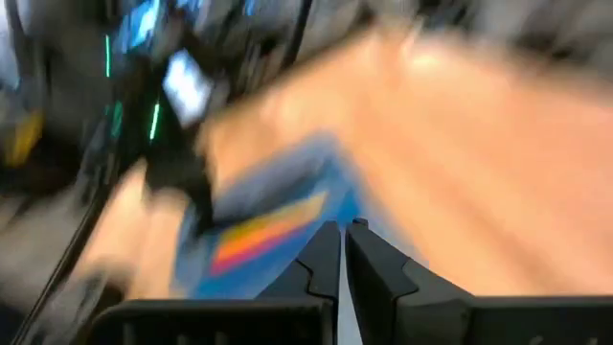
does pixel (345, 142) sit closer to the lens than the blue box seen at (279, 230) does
No.
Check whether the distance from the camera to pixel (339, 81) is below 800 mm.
Yes.
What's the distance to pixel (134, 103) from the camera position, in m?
0.278 m.
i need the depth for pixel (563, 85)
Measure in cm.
32.3 cm.
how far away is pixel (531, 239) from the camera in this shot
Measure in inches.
9.1 in.
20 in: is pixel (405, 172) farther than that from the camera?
No.
